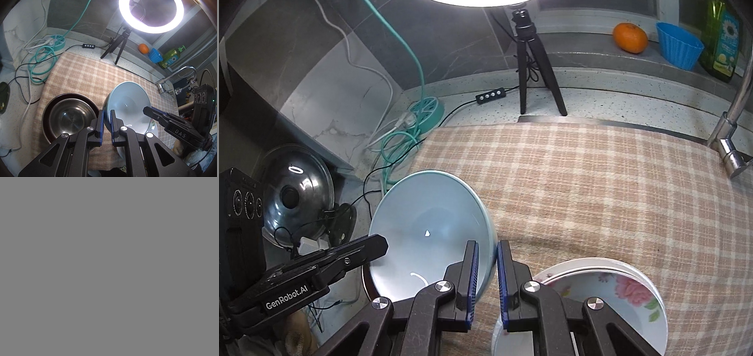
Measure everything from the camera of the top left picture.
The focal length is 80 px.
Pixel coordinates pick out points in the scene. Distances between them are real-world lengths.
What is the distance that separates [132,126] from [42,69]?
0.364 meters

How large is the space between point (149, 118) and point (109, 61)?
358 millimetres

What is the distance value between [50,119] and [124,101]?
0.544 ft

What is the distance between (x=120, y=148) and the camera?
0.705ft

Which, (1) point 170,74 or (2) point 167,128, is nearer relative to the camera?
(2) point 167,128

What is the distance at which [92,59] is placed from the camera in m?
0.344

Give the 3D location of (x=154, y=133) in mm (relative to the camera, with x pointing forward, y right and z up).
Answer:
(273, 197, -178)

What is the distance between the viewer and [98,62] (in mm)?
351

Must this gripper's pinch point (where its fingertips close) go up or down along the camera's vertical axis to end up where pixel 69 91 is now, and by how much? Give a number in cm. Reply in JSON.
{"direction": "up", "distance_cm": 3.1}

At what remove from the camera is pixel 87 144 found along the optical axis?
0.058 metres

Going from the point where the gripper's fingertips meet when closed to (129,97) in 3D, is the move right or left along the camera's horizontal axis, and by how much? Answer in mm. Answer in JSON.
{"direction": "right", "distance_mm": 46}

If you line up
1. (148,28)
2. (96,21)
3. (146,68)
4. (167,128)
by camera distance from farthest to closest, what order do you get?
(146,68), (96,21), (148,28), (167,128)

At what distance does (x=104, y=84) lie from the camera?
315 mm

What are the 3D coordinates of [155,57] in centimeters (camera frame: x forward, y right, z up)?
(46.7, 32.5, 21.9)

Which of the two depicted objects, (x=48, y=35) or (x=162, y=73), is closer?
(x=48, y=35)

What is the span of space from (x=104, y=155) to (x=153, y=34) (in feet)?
2.442

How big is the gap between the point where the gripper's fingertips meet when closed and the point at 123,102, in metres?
0.048

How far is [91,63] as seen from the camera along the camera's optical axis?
33.3 centimetres

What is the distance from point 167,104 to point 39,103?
28.50 inches

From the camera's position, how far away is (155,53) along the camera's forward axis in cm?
44.5

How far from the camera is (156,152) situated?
4.3 cm

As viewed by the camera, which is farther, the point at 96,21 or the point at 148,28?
the point at 96,21

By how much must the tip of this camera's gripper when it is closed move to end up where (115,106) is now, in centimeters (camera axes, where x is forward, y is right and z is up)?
(2.6, 1.6, 0.4)

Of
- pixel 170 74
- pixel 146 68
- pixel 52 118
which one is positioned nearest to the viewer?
pixel 52 118

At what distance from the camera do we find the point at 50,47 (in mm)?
238

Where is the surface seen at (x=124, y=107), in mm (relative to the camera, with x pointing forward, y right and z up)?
(166, 36, -35)

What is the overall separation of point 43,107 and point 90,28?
1.372 feet
